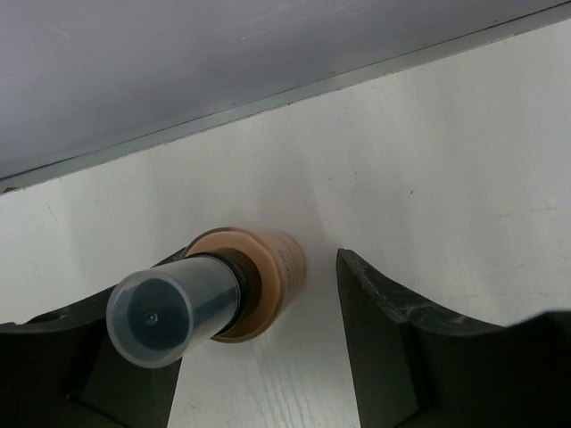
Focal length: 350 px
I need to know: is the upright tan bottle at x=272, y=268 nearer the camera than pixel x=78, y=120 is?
yes
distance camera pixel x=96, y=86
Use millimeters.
It's 182 millimeters away.
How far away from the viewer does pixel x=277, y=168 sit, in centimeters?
The depth is 16.4 centimeters.
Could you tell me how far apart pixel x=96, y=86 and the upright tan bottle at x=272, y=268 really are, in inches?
roughly 5.7 inches
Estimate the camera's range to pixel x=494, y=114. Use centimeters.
Approximately 14.4 centimeters.
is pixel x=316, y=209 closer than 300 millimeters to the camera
yes
